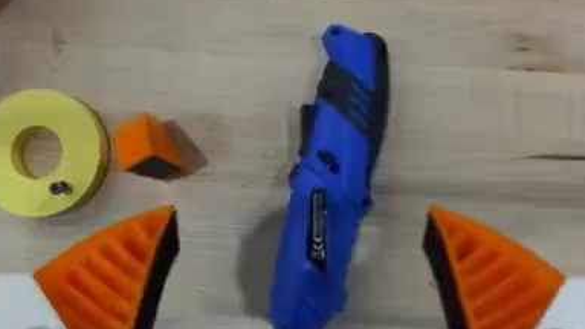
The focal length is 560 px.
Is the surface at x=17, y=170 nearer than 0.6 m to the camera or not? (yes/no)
Yes

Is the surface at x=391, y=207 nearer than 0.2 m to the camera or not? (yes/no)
No

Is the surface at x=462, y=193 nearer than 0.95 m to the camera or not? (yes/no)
Yes

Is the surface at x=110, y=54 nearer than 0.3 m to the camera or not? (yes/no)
No

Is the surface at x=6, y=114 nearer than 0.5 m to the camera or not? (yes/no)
Yes

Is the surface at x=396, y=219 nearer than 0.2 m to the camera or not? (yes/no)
No

